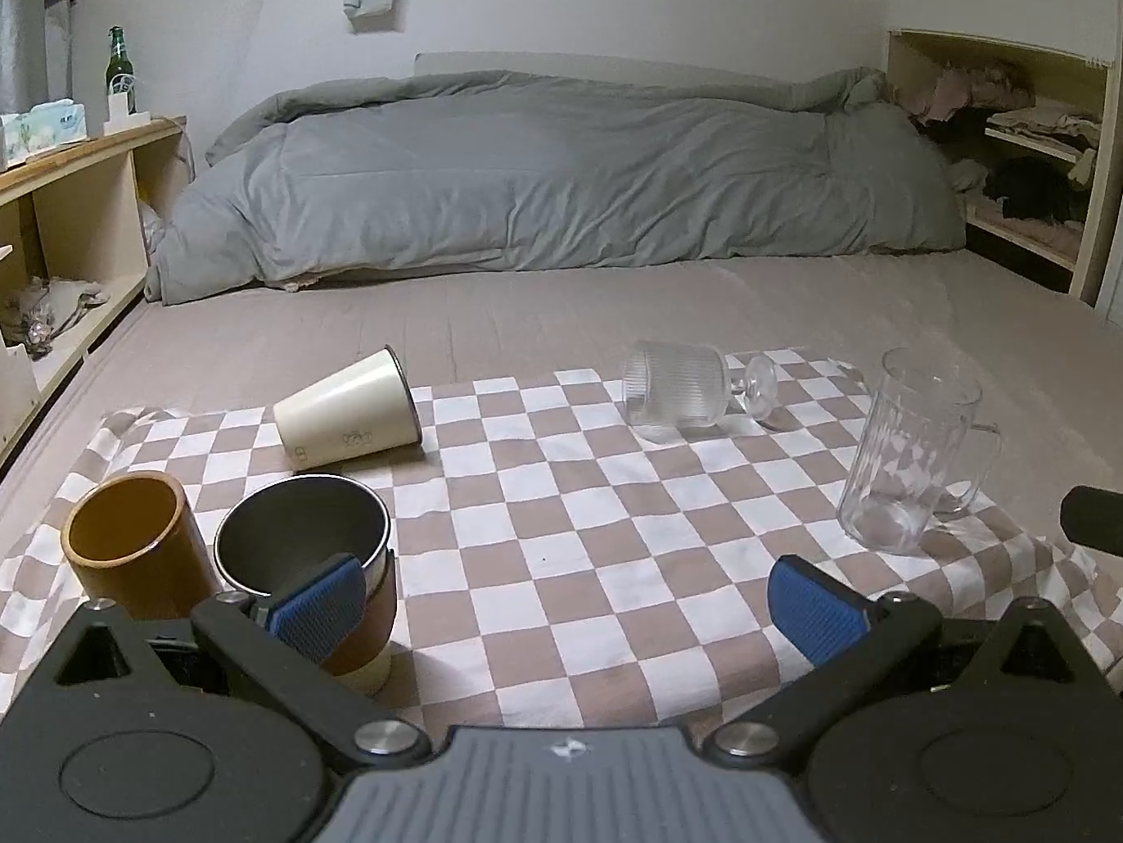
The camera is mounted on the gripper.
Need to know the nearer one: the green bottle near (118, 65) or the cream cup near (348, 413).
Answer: the cream cup
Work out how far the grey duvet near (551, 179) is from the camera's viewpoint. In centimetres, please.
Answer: about 111.7 cm
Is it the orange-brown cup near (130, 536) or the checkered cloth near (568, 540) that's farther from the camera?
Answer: the checkered cloth
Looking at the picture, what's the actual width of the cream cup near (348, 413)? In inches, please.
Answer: about 2.7 in
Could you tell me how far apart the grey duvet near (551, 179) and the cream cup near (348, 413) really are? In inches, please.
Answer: about 32.3 in
